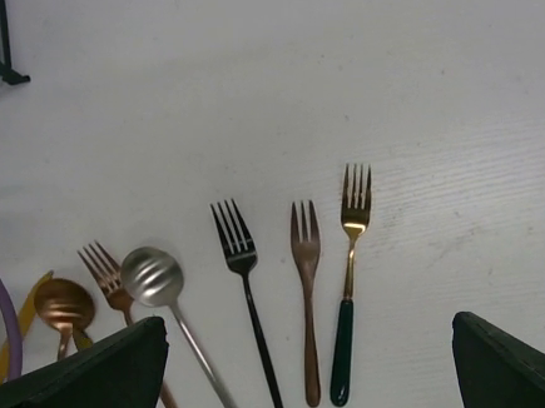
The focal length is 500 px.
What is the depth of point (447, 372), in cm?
38.4
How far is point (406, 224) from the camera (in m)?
0.40
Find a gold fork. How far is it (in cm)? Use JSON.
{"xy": [355, 210], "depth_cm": 40.1}
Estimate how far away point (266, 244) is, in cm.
41.0
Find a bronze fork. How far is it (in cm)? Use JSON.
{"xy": [305, 238], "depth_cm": 40.4}
